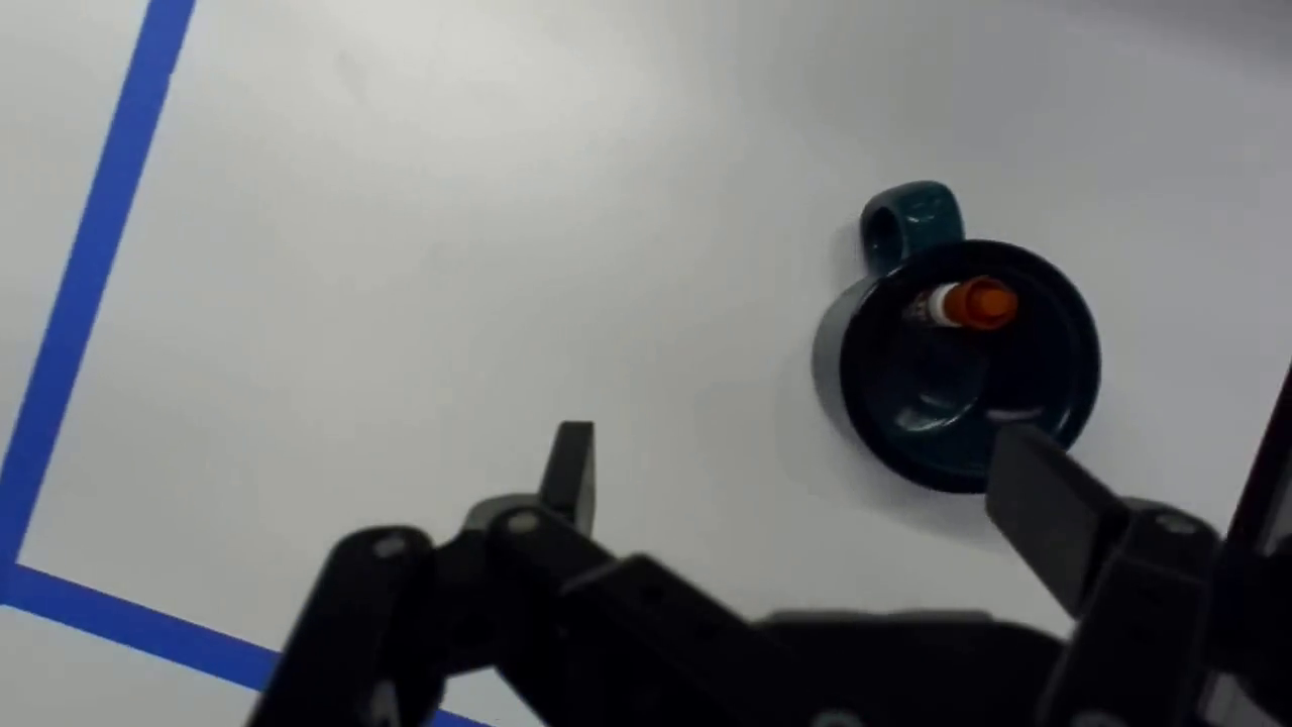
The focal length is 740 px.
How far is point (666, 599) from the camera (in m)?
0.091
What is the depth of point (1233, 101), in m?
0.376
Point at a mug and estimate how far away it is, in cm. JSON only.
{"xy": [922, 385], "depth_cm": 37.4}
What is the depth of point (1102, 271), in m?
0.383
